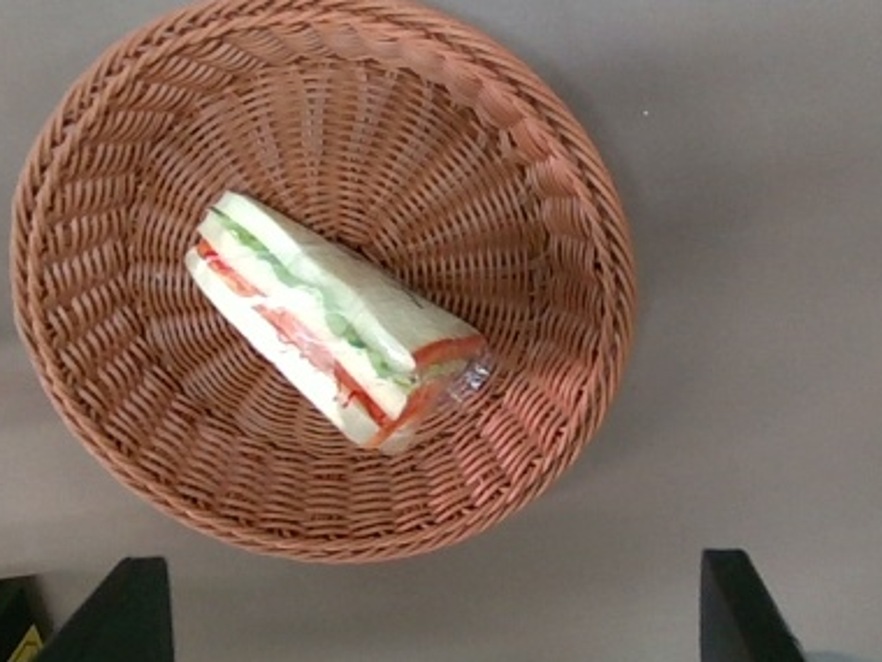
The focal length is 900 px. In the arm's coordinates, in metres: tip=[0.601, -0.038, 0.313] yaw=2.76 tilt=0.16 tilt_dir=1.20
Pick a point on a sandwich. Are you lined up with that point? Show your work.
Sandwich: pixel (337, 321)
Going straight down, the gripper lands at: (466, 150)
Gap right in the picture ≈ -0.054 m
Gap up in the picture ≈ -0.055 m
Picture right, in the arm's axes = (cos(yaw), sin(yaw)) = (cos(2.76), sin(2.76)) = (-0.928, 0.372)
Picture up, in the arm's axes = (-sin(yaw), cos(yaw)) = (-0.372, -0.928)
Move = gap right * picture right + gap up * picture up = -0.054 * (-0.928, 0.372) + (-0.055) * (-0.372, -0.928) = (0.071, 0.031) m
Target = tip + move = (0.601, -0.038) + (0.071, 0.031) = (0.672, -0.007) m
Distance to move = sqrt(0.071^2 + 0.031^2) = 0.077 m
Lined up (within 0.02 m)? 0.077 >= 0.02, so no
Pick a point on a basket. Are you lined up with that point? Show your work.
Basket: pixel (117, 365)
Going straight down, the gripper lands at: (466, 150)
Gap right in the picture ≈ -0.183 m
Gap up in the picture ≈ -0.108 m
Picture right, in the arm's axes = (cos(yaw), sin(yaw)) = (cos(2.76), sin(2.76)) = (-0.928, 0.372)
Picture up, in the arm's axes = (-sin(yaw), cos(yaw)) = (-0.372, -0.928)
Move = gap right * picture right + gap up * picture up = -0.183 * (-0.928, 0.372) + (-0.108) * (-0.372, -0.928) = (0.210, 0.032) m
Target = tip + move = (0.601, -0.038) + (0.210, 0.032) = (0.811, -0.006) m
Distance to move = sqrt(0.210^2 + 0.032^2) = 0.212 m
Lined up (within 0.02 m)? 0.212 >= 0.02, so no
